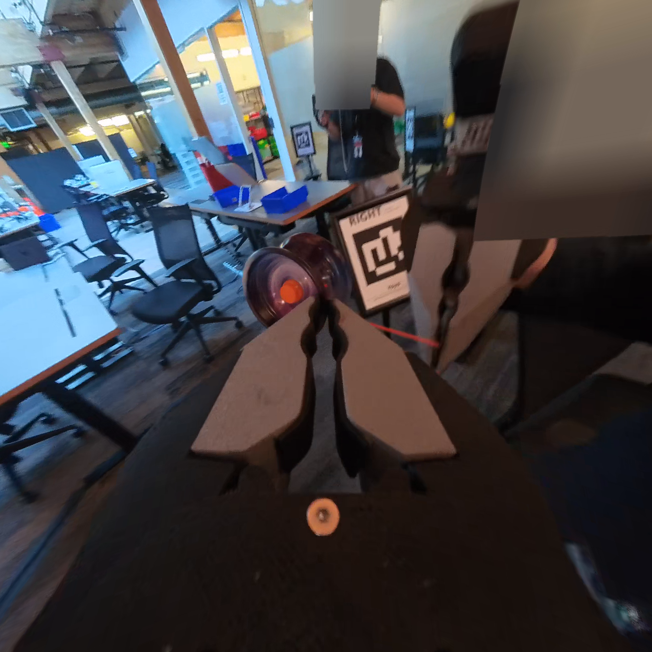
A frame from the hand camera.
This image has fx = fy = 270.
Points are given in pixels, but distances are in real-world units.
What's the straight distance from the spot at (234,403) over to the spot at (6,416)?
2.22 m
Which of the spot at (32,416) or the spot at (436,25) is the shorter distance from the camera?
the spot at (32,416)
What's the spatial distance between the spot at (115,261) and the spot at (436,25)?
3.79 m
